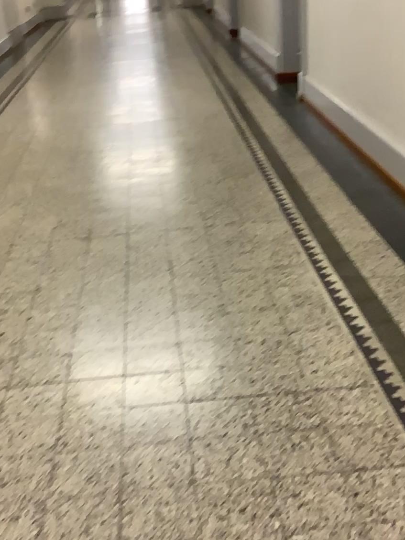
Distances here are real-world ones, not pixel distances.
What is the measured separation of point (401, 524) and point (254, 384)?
74 cm

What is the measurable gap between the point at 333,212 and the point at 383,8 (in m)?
1.15

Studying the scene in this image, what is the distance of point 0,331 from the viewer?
119 inches

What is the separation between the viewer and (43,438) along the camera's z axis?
7.65ft

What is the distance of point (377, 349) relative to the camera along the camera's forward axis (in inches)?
106

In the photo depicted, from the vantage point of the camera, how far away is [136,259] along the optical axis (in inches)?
141

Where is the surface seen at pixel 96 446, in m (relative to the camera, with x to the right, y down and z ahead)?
(-0.32, 0.53, 2.29)

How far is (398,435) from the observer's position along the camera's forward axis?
7.38ft

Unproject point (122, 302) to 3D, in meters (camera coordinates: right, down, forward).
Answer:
(-0.34, 0.14, 3.18)

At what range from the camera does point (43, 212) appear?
4.31m

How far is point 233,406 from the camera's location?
2.44 metres

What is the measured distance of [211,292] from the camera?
322 cm

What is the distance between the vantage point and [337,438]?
7.39 ft

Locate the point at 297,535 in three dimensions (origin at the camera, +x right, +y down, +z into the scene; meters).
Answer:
(0.23, 0.65, 1.90)
